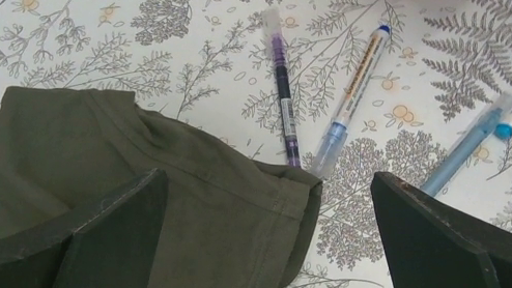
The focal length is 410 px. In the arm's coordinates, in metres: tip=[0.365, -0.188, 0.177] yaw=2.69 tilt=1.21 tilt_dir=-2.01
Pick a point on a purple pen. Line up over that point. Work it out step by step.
Purple pen: at (273, 20)
Spot straight below the gripper: (280, 217)
Gap right in the image: about -0.006 m
Gap up in the image: about 0.164 m
Image right, in the arm's axes = (cos(yaw), sin(yaw)) = (cos(2.69), sin(2.69)) = (-0.900, 0.436)
Image up, in the arm's axes = (-sin(yaw), cos(yaw)) = (-0.436, -0.900)
Move = gap right * image right + gap up * image up = -0.006 * (-0.900, 0.436) + 0.164 * (-0.436, -0.900) = (-0.066, -0.150) m
New position = tip + move = (0.365, -0.188) + (-0.066, -0.150) = (0.299, -0.338) m
Length of the move = sqrt((-0.066)^2 + (-0.150)^2) = 0.164 m
Lined up before moving (within 0.02 m)? 0.164 >= 0.02, so no
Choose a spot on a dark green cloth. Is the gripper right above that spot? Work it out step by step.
Dark green cloth: at (56, 147)
Spot straight below the gripper: (280, 217)
Gap right in the image: about -0.161 m
Gap up in the image: about 0.051 m
Image right, in the arm's axes = (cos(yaw), sin(yaw)) = (cos(2.69), sin(2.69)) = (-0.900, 0.436)
Image up, in the arm's axes = (-sin(yaw), cos(yaw)) = (-0.436, -0.900)
Move = gap right * image right + gap up * image up = -0.161 * (-0.900, 0.436) + 0.051 * (-0.436, -0.900) = (0.123, -0.116) m
New position = tip + move = (0.365, -0.188) + (0.123, -0.116) = (0.488, -0.304) m
Length of the move = sqrt(0.123^2 + (-0.116)^2) = 0.169 m
Lined up (within 0.02 m)? 0.169 >= 0.02, so no
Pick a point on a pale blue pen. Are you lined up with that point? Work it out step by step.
Pale blue pen: at (480, 132)
Spot straight below the gripper: (280, 217)
Gap right in the image: about 0.145 m
Gap up in the image: about 0.063 m
Image right, in the arm's axes = (cos(yaw), sin(yaw)) = (cos(2.69), sin(2.69)) = (-0.900, 0.436)
Image up, in the arm's axes = (-sin(yaw), cos(yaw)) = (-0.436, -0.900)
Move = gap right * image right + gap up * image up = 0.145 * (-0.900, 0.436) + 0.063 * (-0.436, -0.900) = (-0.158, 0.007) m
New position = tip + move = (0.365, -0.188) + (-0.158, 0.007) = (0.207, -0.181) m
Length of the move = sqrt((-0.158)^2 + 0.007^2) = 0.158 m
Lined up (within 0.02 m)? 0.158 >= 0.02, so no
